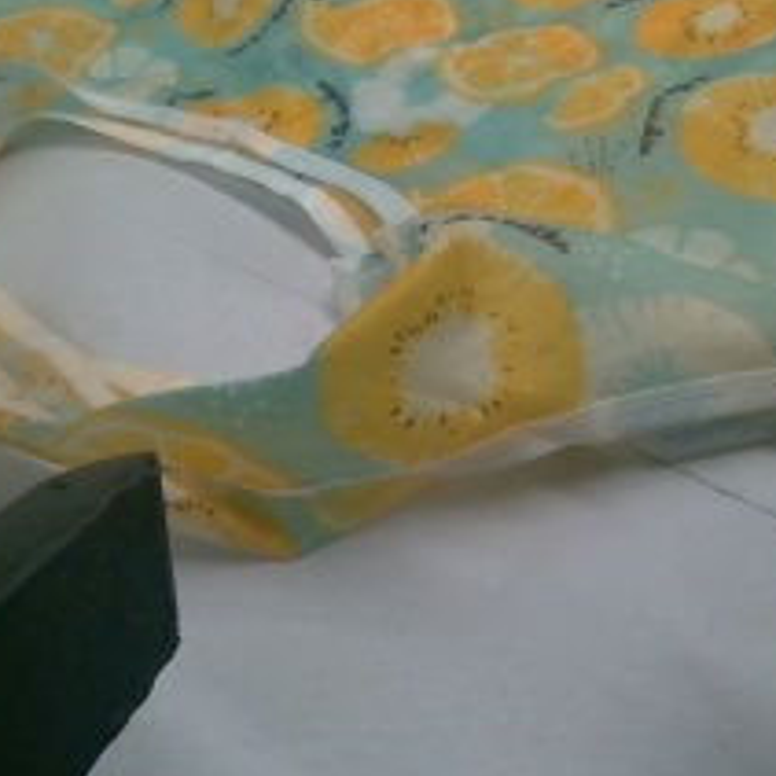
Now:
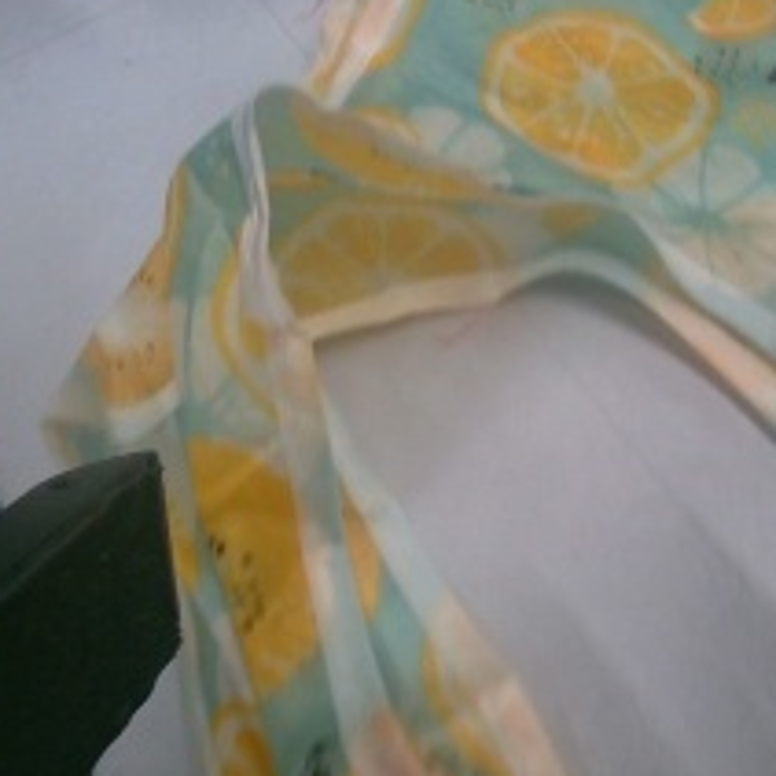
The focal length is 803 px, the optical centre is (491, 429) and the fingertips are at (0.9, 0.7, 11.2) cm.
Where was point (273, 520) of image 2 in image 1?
out of view
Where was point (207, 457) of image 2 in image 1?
out of view
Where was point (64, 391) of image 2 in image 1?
out of view
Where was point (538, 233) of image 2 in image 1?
[10, 113]
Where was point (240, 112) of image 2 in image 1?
out of view
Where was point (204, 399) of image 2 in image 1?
out of view
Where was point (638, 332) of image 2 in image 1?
[85, 146]
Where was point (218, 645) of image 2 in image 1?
out of view
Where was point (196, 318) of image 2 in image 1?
out of view
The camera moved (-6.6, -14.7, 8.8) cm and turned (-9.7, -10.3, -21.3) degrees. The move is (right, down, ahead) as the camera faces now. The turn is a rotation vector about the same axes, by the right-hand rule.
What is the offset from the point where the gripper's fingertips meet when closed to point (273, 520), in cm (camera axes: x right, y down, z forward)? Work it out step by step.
In image 1: out of view, so can't triangulate
Estimated depth: about 13.4 cm
Right of the camera = (x - centre x) * depth / focal length = (273 - 491) * 13.4 / 803 = -3.6 cm
Down from the camera = (y - centre y) * depth / focal length = (520 - 429) * 13.4 / 803 = 1.5 cm
From the fingertips = (right, down, depth) - fingertips = (-3.6, 1.5, 13.4) - (0.9, 0.7, 11.2) = (-4.5, 0.8, 2.2) cm
Between the fingers? no
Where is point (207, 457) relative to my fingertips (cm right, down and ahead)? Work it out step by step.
In image 1: out of view, so can't triangulate
Estimated depth: about 13.2 cm
Right of the camera = (x - centre x) * depth / focal length = (207 - 491) * 13.2 / 803 = -4.7 cm
Down from the camera = (y - centre y) * depth / focal length = (457 - 429) * 13.2 / 803 = 0.5 cm
From the fingertips = (right, down, depth) - fingertips = (-4.7, 0.5, 13.2) - (0.9, 0.7, 11.2) = (-5.6, -0.2, 2.0) cm
Between the fingers? no
